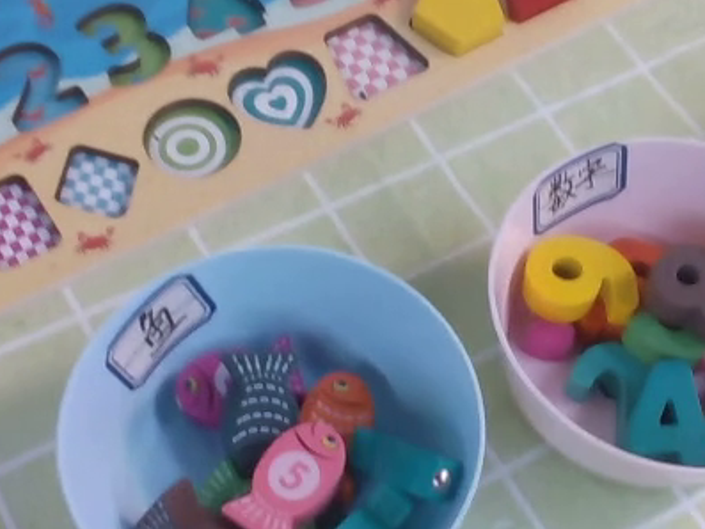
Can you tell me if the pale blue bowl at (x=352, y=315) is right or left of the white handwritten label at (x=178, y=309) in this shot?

Right.

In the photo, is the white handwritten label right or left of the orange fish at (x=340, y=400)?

Left.

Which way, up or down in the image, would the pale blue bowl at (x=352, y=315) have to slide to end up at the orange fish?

Down.

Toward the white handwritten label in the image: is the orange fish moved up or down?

Up.

